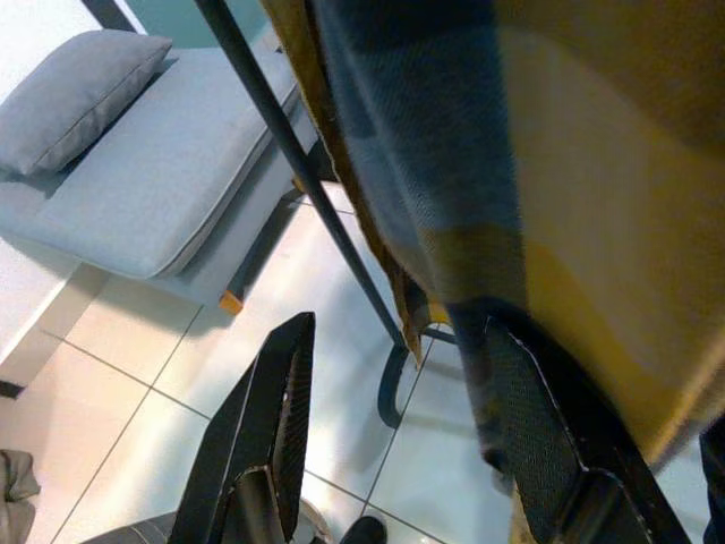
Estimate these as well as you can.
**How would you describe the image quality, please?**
Slightly grainy and soft, with a bright floor

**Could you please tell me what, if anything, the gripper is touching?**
The gripper's right finger appears to be touching a hanging checked cloth.

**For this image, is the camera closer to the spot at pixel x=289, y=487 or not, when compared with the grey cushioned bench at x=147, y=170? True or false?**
true

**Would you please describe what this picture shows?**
A black two-fingered gripper is beside a blue, yellow and brown cloth hanging by a dark metal frame, with a grey cushioned seat and pillow on a pale tiled floor behind.

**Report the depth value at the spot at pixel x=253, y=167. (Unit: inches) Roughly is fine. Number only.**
33

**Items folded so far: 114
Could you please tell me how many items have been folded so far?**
114 items

